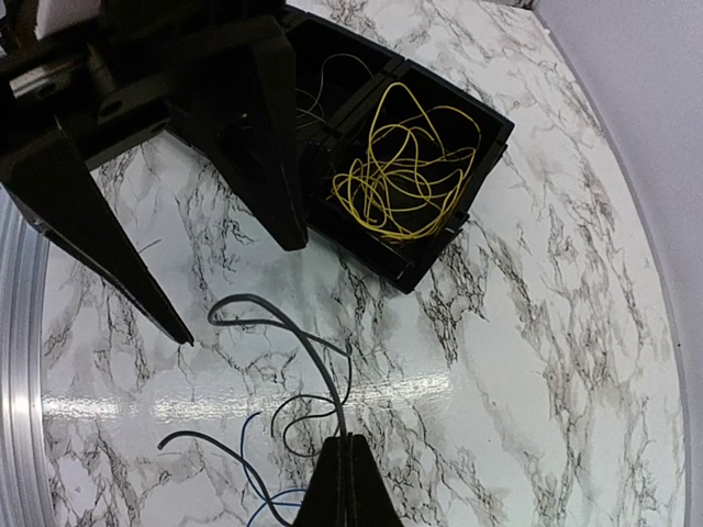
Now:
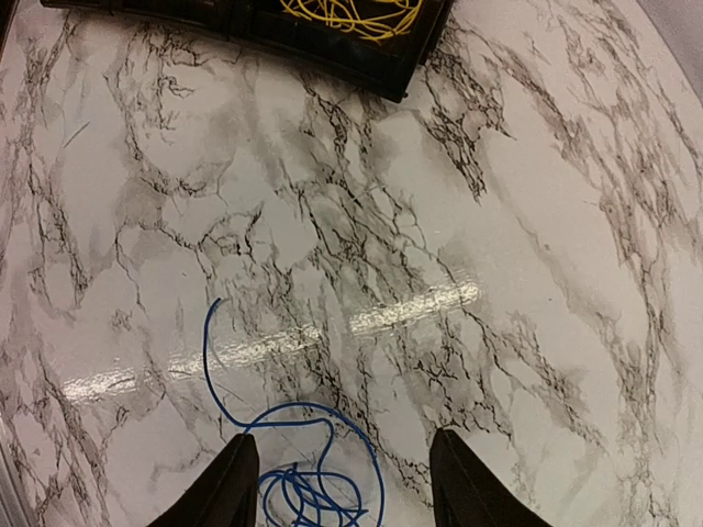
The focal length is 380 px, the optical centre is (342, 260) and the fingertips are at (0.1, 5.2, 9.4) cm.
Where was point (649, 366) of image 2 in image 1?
[563, 492]
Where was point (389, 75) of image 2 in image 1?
[404, 275]
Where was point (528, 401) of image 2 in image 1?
[462, 508]
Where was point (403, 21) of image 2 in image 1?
[423, 229]
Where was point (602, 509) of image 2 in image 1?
out of view
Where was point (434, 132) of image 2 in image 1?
[428, 311]
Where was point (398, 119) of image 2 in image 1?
[404, 298]
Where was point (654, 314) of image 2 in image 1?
[573, 455]
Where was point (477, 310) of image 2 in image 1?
[435, 443]
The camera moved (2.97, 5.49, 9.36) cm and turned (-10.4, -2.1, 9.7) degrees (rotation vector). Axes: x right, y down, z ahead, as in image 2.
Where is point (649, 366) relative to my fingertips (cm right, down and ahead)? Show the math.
Same point in image 1: (563, 492)
Lens distortion: significant, but it mostly cancels in the depth
Corrected for the turn = (563, 492) rotated by (10.4, 2.1, -9.7) degrees = (592, 372)
Parallax in x = 592 − 649 = -57 px
Pixels from centre = 592 − 342 = 250 px
Depth = (focal length × move right − pixels from centre × move ahead) / parallax = (380 × 2.97 − 250 × 9.36) / (-57) = (1128.6 − 2340) / (-57) = -1211.4 / (-57) = 21.3 cm
Right of the camera ≈ 23.2 cm
Down from the camera ≈ 7.9 cm
Offset = (right, down, depth) − fingertips = (23.2, 7.9, 21.3) − (0.1, 5.2, 9.4) = (23.1, 2.7, 11.9) cm
Between the fingers? no
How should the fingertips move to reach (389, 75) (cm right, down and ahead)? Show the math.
Same point in image 1: (404, 275)
Lens distortion: too large to triangulate
Depth ≈ 19.6 cm
Right of the camera ≈ 2.6 cm
Down from the camera ≈ -10.5 cm
Offset = (right, down, depth) − fingertips = (2.6, -10.5, 19.6) − (0.1, 5.2, 9.4) = (2.5, -15.7, 10.2) cm
Between the fingers? no
